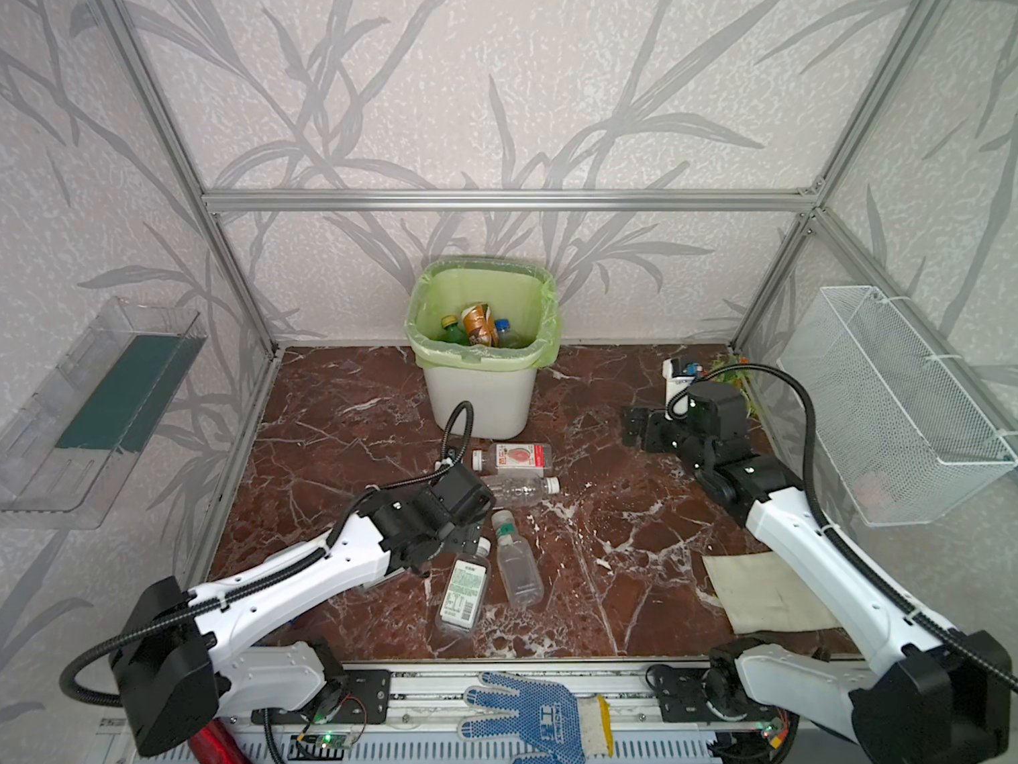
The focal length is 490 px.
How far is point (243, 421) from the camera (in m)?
1.152
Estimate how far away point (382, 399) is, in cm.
113.2
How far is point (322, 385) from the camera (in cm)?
116.2
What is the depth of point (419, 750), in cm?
71.1
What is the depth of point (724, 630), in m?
0.820
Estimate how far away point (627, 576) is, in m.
0.874
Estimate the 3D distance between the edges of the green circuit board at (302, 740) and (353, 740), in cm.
7.6
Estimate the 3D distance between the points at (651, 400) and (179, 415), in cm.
98.1
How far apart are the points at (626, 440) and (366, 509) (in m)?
0.410
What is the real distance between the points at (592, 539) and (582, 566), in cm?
5.7
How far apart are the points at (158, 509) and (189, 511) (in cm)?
9.1
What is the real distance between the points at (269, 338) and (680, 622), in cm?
110.1
